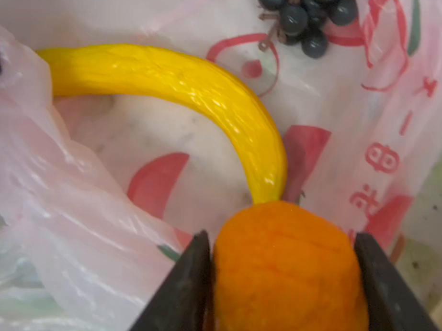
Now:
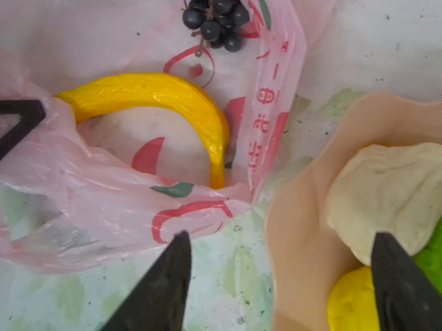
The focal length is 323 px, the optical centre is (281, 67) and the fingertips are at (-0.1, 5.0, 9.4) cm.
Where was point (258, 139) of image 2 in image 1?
[360, 225]
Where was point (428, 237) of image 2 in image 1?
out of view
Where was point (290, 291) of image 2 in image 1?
out of view
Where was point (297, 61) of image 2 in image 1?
out of view
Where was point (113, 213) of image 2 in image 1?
[88, 282]
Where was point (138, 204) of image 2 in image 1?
[130, 280]
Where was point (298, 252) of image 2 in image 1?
out of view
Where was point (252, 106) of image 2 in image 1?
[349, 163]
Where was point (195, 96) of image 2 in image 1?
[252, 111]
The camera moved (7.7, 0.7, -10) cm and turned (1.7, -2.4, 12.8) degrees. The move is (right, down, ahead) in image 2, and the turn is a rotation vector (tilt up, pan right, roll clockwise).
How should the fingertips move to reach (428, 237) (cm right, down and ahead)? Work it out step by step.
In image 1: out of view, so can't triangulate
Estimated depth ≈ 19.5 cm
Right of the camera ≈ 8.9 cm
Down from the camera ≈ 9.6 cm
From the fingertips = (right, down, depth) - fingertips = (8.9, 9.6, 19.5) - (-0.1, 5.0, 9.4) = (9.0, 4.6, 10.1) cm
Would the fingertips close on that exact spot? no
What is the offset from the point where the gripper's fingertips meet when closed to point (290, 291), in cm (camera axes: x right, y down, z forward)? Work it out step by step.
In image 1: out of view, so can't triangulate
Estimated depth ≈ 21.4 cm
Right of the camera ≈ 0.6 cm
Down from the camera ≈ 13.8 cm
From the fingertips = (right, down, depth) - fingertips = (0.6, 13.8, 21.4) - (-0.1, 5.0, 9.4) = (0.7, 8.8, 12.0) cm
Would the fingertips close on that exact spot? no
